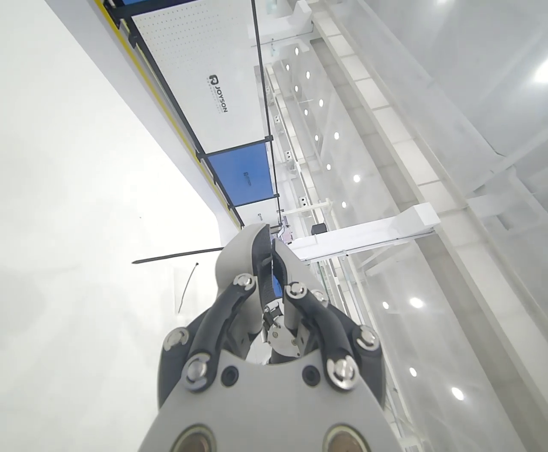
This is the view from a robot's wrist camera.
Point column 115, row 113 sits 307 mm from the camera.
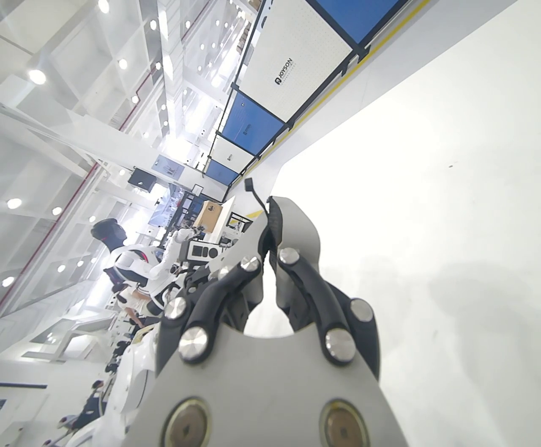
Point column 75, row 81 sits 3067 mm from the camera.
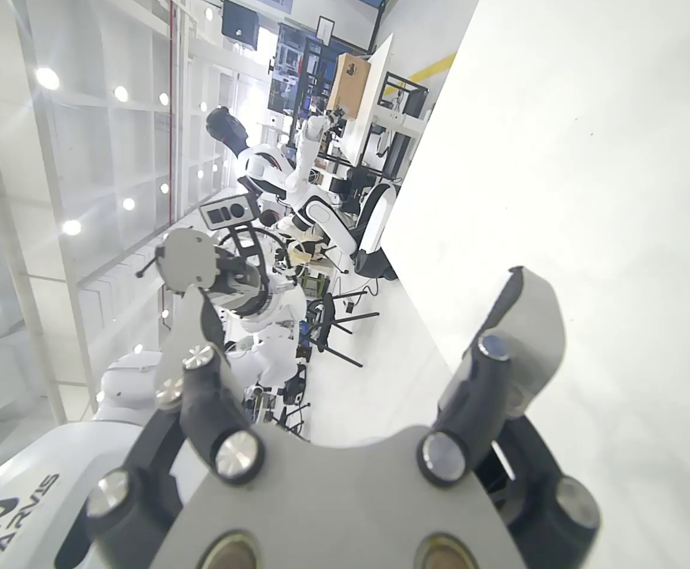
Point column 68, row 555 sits 287 mm from the camera.
